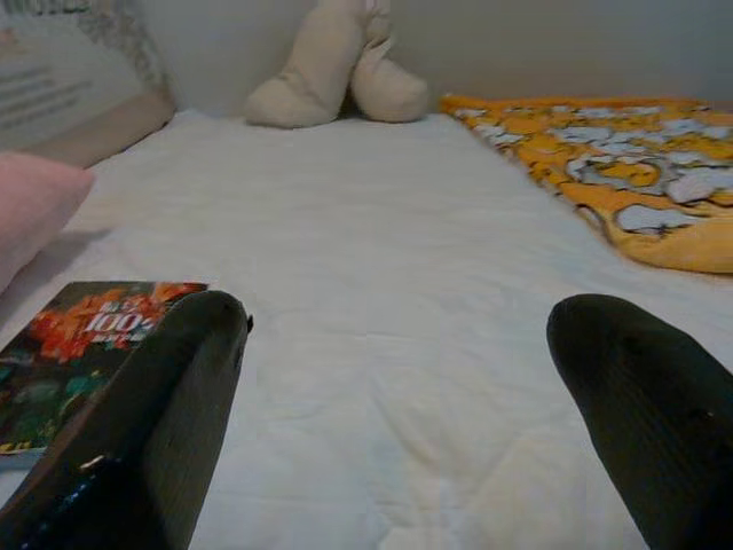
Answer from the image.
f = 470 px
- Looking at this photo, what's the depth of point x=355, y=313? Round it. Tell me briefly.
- Approximately 44 cm.
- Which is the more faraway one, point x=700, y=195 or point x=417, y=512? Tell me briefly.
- Point x=700, y=195, it's more distant.
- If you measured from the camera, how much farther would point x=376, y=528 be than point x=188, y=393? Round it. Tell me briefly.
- Looks like 22 cm.
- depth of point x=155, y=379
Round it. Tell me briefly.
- Roughly 7 cm from the viewpoint.
